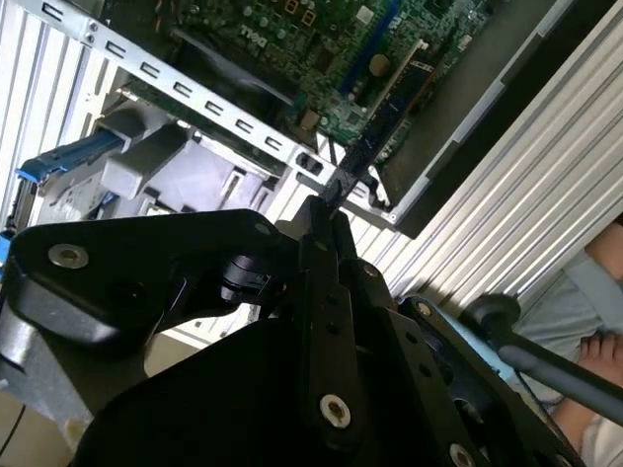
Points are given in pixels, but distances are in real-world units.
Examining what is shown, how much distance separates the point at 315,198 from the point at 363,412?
0.100 meters

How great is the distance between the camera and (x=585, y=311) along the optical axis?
78.2 cm

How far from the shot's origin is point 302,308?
0.276 ft

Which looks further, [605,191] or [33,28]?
[605,191]

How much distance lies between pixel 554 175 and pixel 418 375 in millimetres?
466

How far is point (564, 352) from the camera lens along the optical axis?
0.803 m

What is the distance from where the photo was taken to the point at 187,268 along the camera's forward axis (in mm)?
90

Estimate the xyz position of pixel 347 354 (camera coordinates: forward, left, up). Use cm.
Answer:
(7.6, -0.7, -2.4)

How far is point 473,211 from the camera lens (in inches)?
18.76

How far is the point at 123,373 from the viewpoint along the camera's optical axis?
0.224 feet

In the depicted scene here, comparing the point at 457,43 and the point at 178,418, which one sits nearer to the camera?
the point at 178,418

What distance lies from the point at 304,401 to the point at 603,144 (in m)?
0.513

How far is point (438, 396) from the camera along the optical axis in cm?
7.4

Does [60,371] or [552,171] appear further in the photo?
[552,171]

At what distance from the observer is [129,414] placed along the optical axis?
56 millimetres

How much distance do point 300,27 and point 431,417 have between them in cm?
37.8

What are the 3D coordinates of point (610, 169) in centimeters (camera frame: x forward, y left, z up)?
(45.2, -34.9, 7.5)
